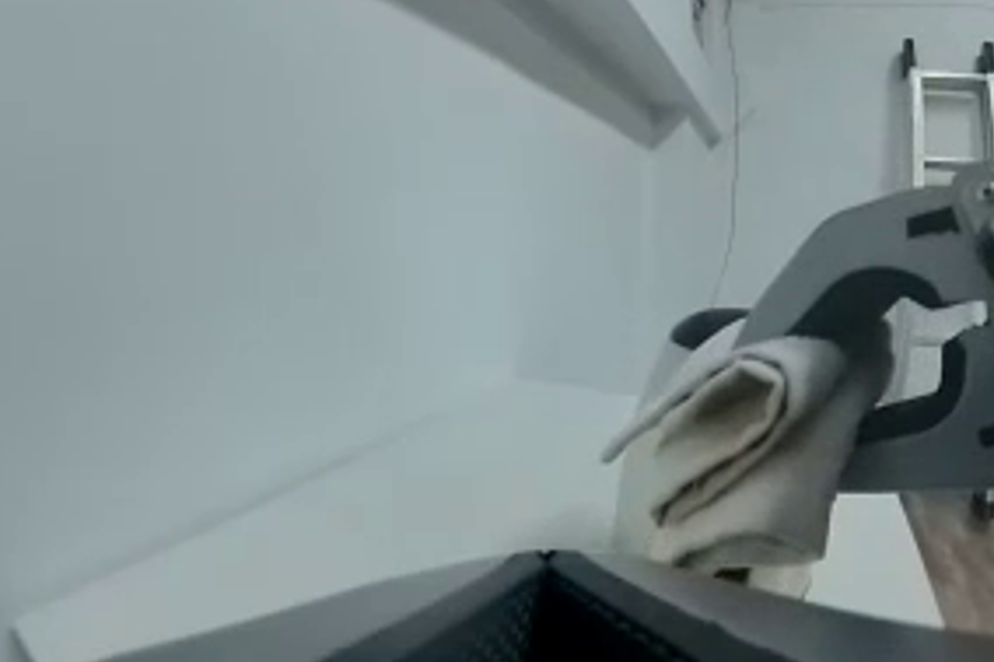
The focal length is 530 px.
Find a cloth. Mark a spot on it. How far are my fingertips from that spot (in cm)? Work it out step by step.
Where the fingertips would meet: at (596, 550), depth ≈ 11.0 cm
Cloth: at (743, 439), depth ≈ 14.6 cm
Ahead = object depth − fingertip depth = 14.6 − 11.0 = 3.6 cm
Right of the fingertips ≈ 4.5 cm
Down from the fingertips ≈ -1.5 cm
Distance = √(ahead² + right² + down²) = √(3.6² + 4.5² + (-1.5)²) = 6.0 cm
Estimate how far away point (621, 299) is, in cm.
147.2
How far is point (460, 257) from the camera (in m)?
0.749
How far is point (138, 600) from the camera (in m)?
0.303
